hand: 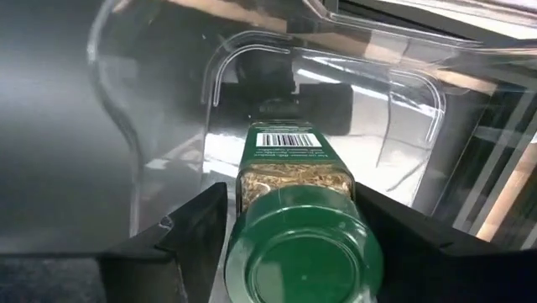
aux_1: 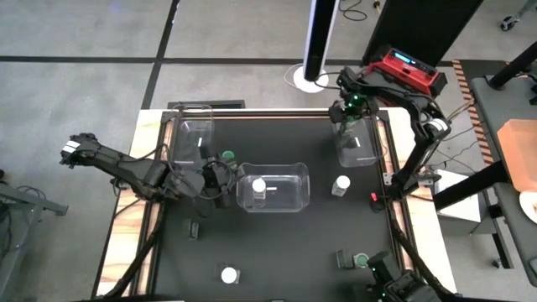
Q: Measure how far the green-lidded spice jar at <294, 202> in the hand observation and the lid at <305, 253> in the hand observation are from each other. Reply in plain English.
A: In the real scene, the green-lidded spice jar at <294, 202> in the hand observation and the lid at <305, 253> in the hand observation are separated by 1.4 centimetres, point to point.
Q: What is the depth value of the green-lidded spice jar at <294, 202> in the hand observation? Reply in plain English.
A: From where the picture was taken, the green-lidded spice jar at <294, 202> in the hand observation is about 7.7 centimetres away.
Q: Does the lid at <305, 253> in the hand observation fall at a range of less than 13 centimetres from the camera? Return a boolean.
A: true
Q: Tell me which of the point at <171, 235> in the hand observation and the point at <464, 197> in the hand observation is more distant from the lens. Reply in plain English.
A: For the point at <171, 235> in the hand observation versus the point at <464, 197> in the hand observation, the deeper object is the point at <464, 197> in the hand observation.
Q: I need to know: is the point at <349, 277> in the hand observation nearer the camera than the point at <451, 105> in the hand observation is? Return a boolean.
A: true
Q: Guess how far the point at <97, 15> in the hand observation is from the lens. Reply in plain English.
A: From the lens, the point at <97, 15> in the hand observation is about 16.0 centimetres away.
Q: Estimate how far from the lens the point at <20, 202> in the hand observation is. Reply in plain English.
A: The photo places the point at <20, 202> in the hand observation at a depth of 19.8 centimetres.
